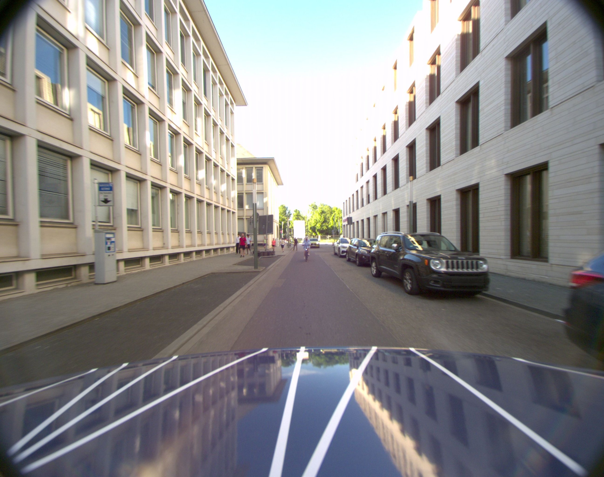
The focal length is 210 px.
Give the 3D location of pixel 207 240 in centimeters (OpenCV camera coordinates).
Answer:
(-674, -5, 1487)

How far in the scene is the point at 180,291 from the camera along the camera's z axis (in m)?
6.74

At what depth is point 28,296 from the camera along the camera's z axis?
522cm

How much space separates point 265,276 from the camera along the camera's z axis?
9.72 m

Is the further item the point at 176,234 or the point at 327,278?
the point at 176,234

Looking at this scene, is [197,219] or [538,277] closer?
[538,277]

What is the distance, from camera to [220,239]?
1677 cm

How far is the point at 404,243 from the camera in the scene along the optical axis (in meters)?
6.26

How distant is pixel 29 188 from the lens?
16.9 feet

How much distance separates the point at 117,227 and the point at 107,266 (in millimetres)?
1883

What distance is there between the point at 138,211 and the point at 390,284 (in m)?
10.4

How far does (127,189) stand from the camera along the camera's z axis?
843cm

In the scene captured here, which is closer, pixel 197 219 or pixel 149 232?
pixel 149 232

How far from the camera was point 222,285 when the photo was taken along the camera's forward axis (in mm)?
7633

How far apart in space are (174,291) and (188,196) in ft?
24.4

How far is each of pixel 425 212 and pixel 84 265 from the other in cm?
1526

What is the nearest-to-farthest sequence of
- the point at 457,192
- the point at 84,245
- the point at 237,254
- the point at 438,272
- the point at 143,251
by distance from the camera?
the point at 438,272, the point at 84,245, the point at 143,251, the point at 457,192, the point at 237,254

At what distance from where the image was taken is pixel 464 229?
32.2ft

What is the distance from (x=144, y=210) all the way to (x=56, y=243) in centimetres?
332

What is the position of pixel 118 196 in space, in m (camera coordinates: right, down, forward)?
(-6.63, -1.58, 7.63)

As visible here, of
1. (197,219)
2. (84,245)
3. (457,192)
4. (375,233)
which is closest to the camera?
(84,245)

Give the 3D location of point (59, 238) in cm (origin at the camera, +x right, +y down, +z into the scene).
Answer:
(-689, -7, 600)

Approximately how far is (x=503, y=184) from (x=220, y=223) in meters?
16.5
